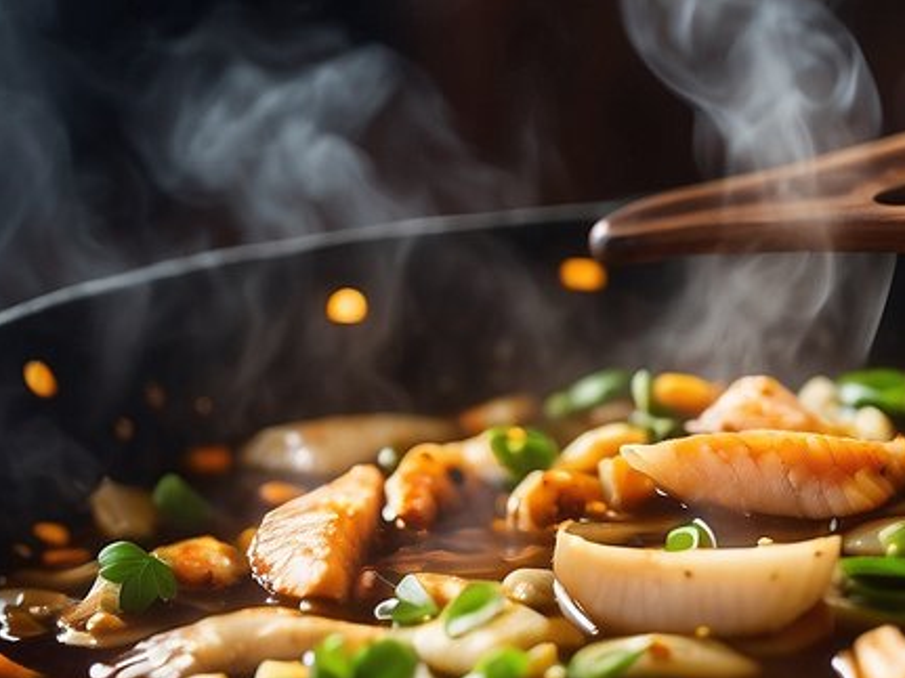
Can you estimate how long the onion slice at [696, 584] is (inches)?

approx. 2.2 in

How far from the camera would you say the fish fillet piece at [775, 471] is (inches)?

approx. 31.0 in

